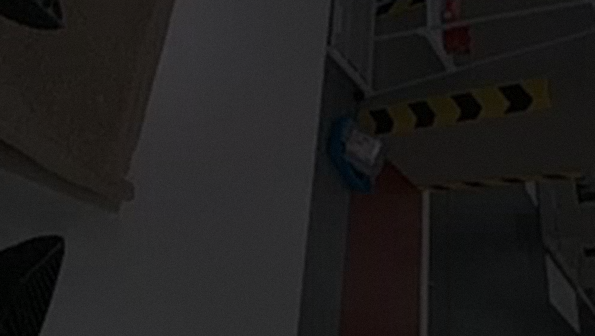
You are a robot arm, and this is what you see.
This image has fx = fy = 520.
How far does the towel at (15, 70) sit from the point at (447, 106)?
7.1 ft
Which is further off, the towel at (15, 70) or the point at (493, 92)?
The point at (493, 92)
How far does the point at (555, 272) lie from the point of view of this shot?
22.7 ft
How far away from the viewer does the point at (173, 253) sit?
1.1 ft
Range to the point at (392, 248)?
8.8 ft
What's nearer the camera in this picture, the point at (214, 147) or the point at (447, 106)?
The point at (214, 147)
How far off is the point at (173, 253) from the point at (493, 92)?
6.7 ft
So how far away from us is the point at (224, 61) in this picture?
1.4 ft
